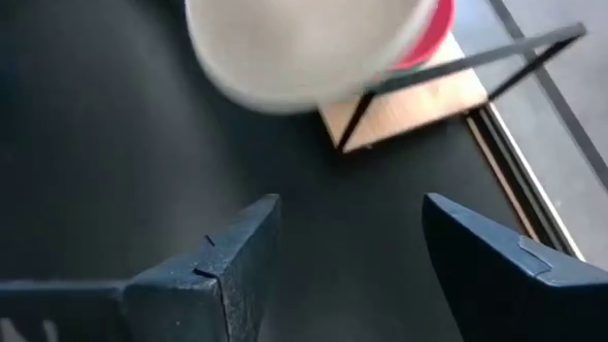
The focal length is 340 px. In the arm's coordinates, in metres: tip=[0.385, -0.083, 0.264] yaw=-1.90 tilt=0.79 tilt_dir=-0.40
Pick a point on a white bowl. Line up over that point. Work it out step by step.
White bowl: at (299, 32)
Going straight down, the gripper lands at: (320, 278)
Error right in the image ~ -0.026 m
Error up in the image ~ 0.139 m
Image right, in the arm's axes = (cos(yaw), sin(yaw)) = (cos(-1.90), sin(-1.90)) = (-0.323, -0.946)
Image up, in the arm's axes = (-sin(yaw), cos(yaw)) = (0.946, -0.323)
Move = error right * image right + error up * image up = -0.026 * (-0.323, -0.946) + 0.139 * (0.946, -0.323) = (0.140, -0.020) m
Goal = tip + move = (0.385, -0.083) + (0.140, -0.020) = (0.525, -0.103) m
Length of the move = sqrt(0.140**2 + (-0.020)**2) = 0.141 m
Lined up to begin with (within 0.02 m)? 0.141 >= 0.02, so no
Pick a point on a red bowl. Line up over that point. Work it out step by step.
Red bowl: at (436, 32)
Going straight down, the gripper lands at: (320, 278)
Error right in the image ~ 0.103 m
Error up in the image ~ 0.217 m
Image right, in the arm's axes = (cos(yaw), sin(yaw)) = (cos(-1.90), sin(-1.90)) = (-0.323, -0.946)
Image up, in the arm's axes = (-sin(yaw), cos(yaw)) = (0.946, -0.323)
Move = error right * image right + error up * image up = 0.103 * (-0.323, -0.946) + 0.217 * (0.946, -0.323) = (0.172, -0.168) m
Goal = tip + move = (0.385, -0.083) + (0.172, -0.168) = (0.557, -0.251) m
Length of the move = sqrt(0.172**2 + (-0.168)**2) = 0.240 m
Lined up to begin with (within 0.02 m)? 0.240 >= 0.02, so no
